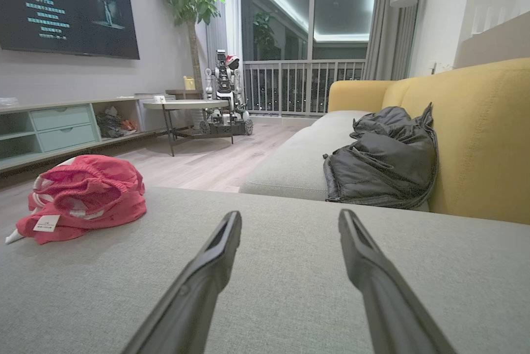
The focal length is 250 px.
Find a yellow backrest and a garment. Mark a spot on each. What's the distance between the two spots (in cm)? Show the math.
Yellow backrest: at (517, 109), depth ≈ 48.1 cm
Garment: at (88, 191), depth ≈ 35.8 cm
Offset across the image ≈ 78.0 cm
Depth offset = 48.1 - 35.8 = 12.3 cm
Straight-line distance = √(offset across the image² + depth offset²) = √(78.0² + 12.3²) = 79.0 cm
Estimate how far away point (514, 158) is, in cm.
50.3
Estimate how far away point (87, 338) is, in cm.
23.7
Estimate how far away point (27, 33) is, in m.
1.661
